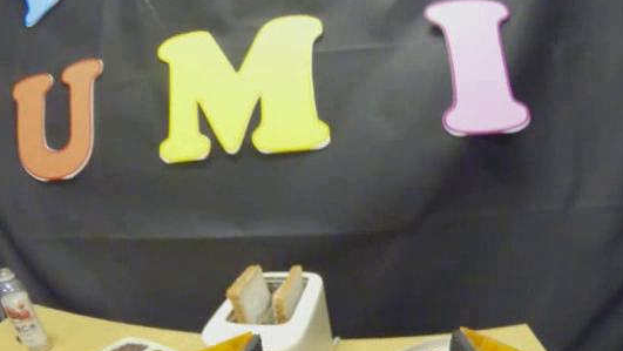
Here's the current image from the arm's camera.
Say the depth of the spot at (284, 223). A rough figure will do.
About 27 inches from the camera.
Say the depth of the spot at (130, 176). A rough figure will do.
About 29 inches from the camera.
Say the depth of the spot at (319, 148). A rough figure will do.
About 27 inches from the camera.
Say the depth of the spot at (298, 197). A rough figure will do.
About 27 inches from the camera.
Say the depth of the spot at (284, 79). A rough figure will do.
About 28 inches from the camera.
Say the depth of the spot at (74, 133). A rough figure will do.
About 30 inches from the camera.
